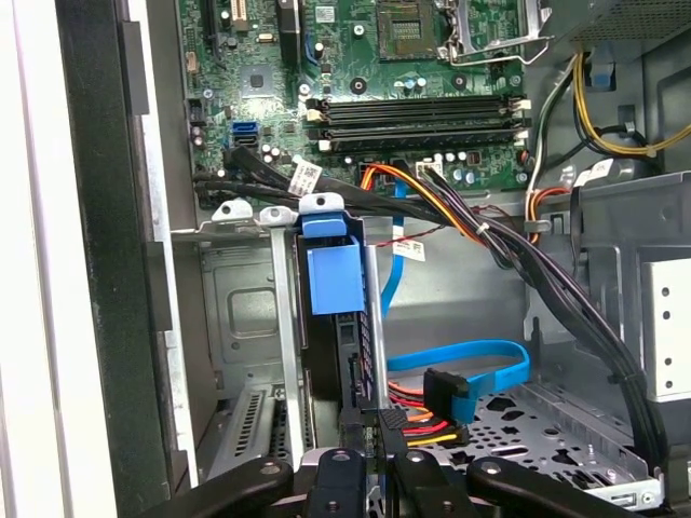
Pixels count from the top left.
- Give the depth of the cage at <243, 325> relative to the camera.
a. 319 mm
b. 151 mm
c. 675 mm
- a.
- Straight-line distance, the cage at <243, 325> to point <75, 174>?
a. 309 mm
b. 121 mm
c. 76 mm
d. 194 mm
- d.
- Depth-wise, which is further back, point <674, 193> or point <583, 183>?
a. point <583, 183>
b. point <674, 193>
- a.
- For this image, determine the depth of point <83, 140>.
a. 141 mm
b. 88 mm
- a.
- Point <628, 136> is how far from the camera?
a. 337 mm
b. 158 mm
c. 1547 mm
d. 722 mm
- a.
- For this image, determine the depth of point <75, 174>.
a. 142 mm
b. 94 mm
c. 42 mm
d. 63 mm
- a.
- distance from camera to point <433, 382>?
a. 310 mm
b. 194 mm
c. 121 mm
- b.
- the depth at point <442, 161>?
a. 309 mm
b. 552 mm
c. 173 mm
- a.
